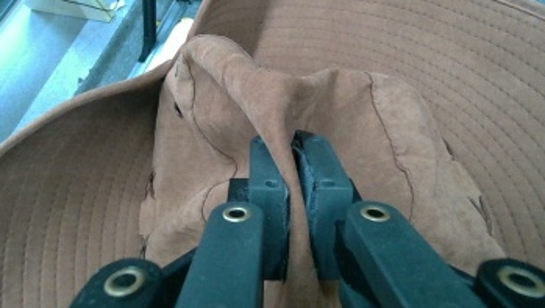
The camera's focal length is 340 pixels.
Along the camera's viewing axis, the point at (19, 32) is 158 centimeters out.
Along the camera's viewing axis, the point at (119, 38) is 141 centimeters out.
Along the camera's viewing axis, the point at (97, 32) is 146 centimeters out.
